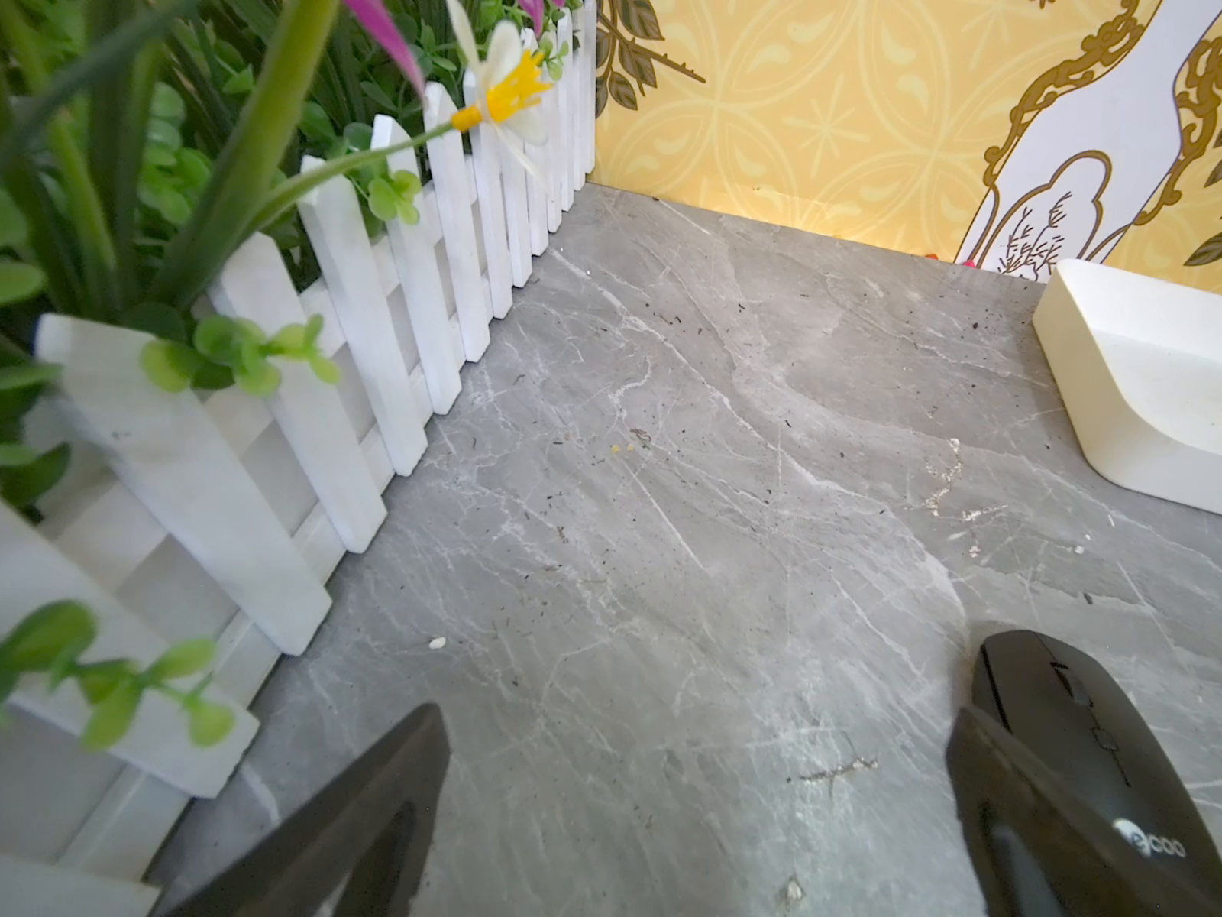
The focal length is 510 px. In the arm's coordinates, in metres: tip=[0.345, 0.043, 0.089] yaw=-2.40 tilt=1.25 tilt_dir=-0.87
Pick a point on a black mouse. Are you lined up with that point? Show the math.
Black mouse: at (1044, 685)
Going straight down, the gripper lands at: (650, 831)
Error right in the image ≈ 0.135 m
Error up in the image ≈ 0.038 m
Image right, in the arm's axes = (cos(yaw), sin(yaw)) = (cos(-2.40), sin(-2.40)) = (-0.737, -0.675)
Image up, in the arm's axes = (-sin(yaw), cos(yaw)) = (0.675, -0.737)
Move = error right * image right + error up * image up = 0.135 * (-0.737, -0.675) + 0.038 * (0.675, -0.737) = (-0.074, -0.119) m
Target = tip + move = (0.345, 0.043) + (-0.074, -0.119) = (0.271, -0.076) m
Length of the move = sqrt((-0.074)^2 + (-0.119)^2) = 0.140 m
Lined up (within 0.02 m)? 0.140 >= 0.02, so no
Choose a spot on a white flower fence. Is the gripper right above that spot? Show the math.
White flower fence: at (208, 507)
Going straight down, the gripper lands at: (650, 831)
Error right in the image ≈ -0.114 m
Error up in the image ≈ 0.044 m
Image right, in the arm's axes = (cos(yaw), sin(yaw)) = (cos(-2.40), sin(-2.40)) = (-0.737, -0.675)
Image up, in the arm's axes = (-sin(yaw), cos(yaw)) = (0.675, -0.737)
Move = error right * image right + error up * image up = -0.114 * (-0.737, -0.675) + 0.044 * (0.675, -0.737) = (0.114, 0.045) m
Target = tip + move = (0.345, 0.043) + (0.114, 0.045) = (0.459, 0.088) m
Length of the move = sqrt(0.114^2 + 0.045^2) = 0.123 m
Lined up (within 0.02 m)? 0.123 >= 0.02, so no
